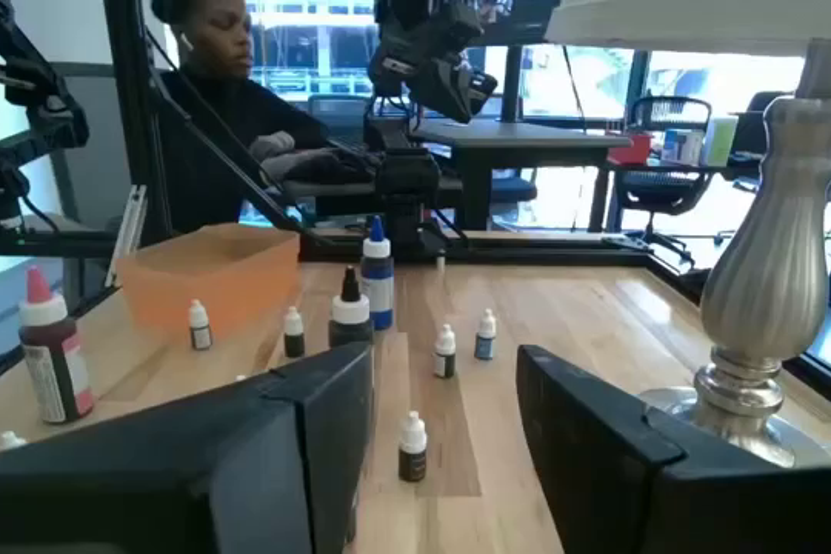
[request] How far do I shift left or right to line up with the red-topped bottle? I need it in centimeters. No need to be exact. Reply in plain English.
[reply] Seen from the wrist camera, the red-topped bottle is offset from the fingertips by 26 centimeters left.
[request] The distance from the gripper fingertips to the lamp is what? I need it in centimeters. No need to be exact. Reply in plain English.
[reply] Right now, the lamp is 24 centimeters from the gripper tips.
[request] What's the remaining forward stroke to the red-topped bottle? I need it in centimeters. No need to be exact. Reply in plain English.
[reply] Ignoring sideways offset, the red-topped bottle is ahead of the fingertips along the gripper's axis by 21 centimeters.
